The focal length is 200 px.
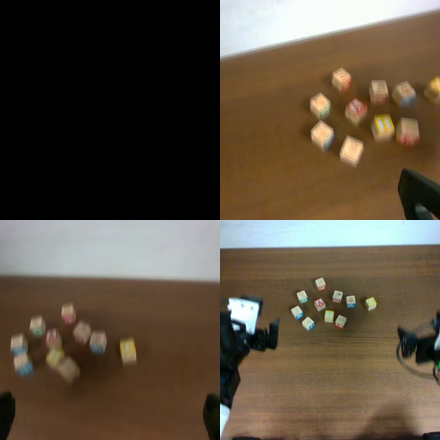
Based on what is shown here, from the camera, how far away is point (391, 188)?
351mm

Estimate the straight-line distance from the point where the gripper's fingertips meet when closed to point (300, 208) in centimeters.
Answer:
26.4

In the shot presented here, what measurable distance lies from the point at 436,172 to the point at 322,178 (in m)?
0.200

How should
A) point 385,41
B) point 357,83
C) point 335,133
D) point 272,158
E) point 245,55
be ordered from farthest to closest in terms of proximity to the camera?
point 385,41, point 245,55, point 357,83, point 335,133, point 272,158

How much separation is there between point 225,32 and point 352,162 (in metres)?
0.418

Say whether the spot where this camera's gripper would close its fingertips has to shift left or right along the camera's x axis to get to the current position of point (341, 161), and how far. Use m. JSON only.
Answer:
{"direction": "right", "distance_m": 0.034}

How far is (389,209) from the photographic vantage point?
1.092ft

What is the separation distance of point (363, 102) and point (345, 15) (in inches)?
10.19

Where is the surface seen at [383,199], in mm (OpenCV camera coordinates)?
(88, 149, 341)

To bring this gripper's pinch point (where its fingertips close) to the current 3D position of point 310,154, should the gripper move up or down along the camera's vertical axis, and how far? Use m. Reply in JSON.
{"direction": "down", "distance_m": 0.050}

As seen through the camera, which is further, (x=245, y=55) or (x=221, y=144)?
(x=245, y=55)

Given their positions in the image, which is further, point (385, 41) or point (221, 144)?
point (385, 41)

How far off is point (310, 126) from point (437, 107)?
27.2 cm

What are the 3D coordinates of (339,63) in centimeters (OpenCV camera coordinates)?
(2.2, -12.0, 51.7)

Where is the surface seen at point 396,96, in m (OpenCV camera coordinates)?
(0.140, -0.028, 0.450)

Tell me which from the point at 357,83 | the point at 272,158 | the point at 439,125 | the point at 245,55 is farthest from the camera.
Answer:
the point at 245,55

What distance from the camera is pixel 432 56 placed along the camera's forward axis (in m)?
0.545

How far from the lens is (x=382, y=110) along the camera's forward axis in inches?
17.38

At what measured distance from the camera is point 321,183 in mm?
348

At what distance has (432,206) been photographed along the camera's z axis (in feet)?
0.256

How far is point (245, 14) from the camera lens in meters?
0.440

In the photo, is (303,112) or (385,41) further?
(385,41)

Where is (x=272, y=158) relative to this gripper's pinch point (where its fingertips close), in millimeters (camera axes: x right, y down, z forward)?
(-96, 57, 271)

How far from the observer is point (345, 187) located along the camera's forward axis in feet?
1.137

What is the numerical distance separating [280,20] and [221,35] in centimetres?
15.1

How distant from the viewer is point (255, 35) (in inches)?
19.39

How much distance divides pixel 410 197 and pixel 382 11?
594 mm
